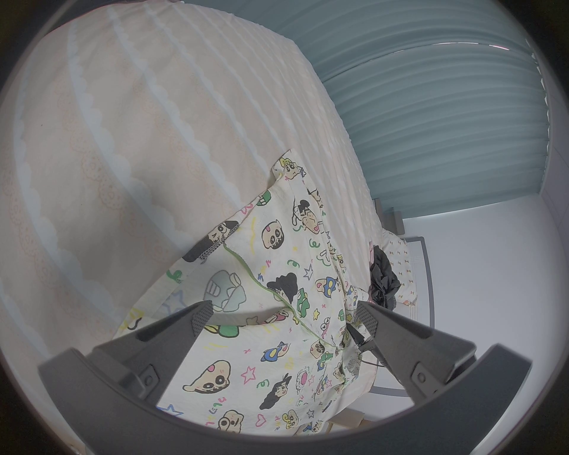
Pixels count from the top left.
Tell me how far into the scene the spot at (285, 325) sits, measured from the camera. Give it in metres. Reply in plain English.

Looks like 0.171 m.

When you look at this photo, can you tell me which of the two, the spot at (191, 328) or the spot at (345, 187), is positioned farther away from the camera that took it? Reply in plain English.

The spot at (345, 187) is the farther one.

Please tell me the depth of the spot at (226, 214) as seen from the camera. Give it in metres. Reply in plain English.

About 0.154 m.

